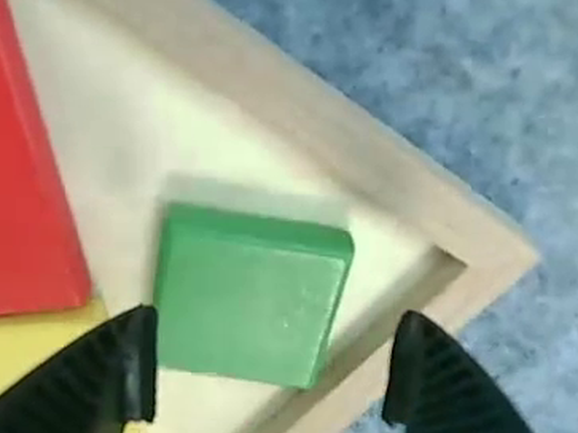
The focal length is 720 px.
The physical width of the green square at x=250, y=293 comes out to 3 centimetres.
